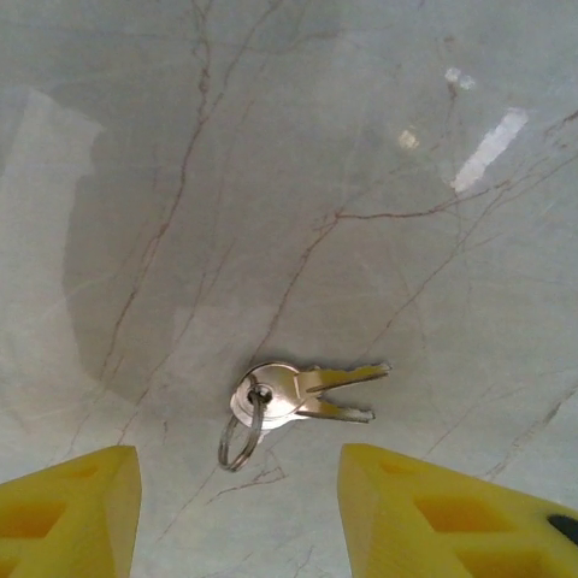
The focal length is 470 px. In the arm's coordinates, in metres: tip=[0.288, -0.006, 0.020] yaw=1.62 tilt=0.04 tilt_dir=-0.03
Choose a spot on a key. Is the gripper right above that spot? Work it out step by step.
Key: at (277, 394)
Where the gripper would land: (237, 428)
Error right in the image ≈ 0.009 m
Error up in the image ≈ 0.011 m
Image right, in the arm's axes = (cos(yaw), sin(yaw)) = (cos(1.62), sin(1.62)) = (-0.049, 0.999)
Image up, in the arm's axes = (-sin(yaw), cos(yaw)) = (-0.999, -0.049)
Move = error right × image right + error up × image up = 0.009 × (-0.049, 0.999) + 0.011 × (-0.999, -0.049) = (-0.011, 0.008) m
Goal = tip + move = (0.288, -0.006) + (-0.011, 0.008) = (0.277, 0.002) m
Distance to move = √((-0.011)² + 0.008²) = 0.014 m
Lined up (within 0.02 m)? 0.014 < 0.02, so yes
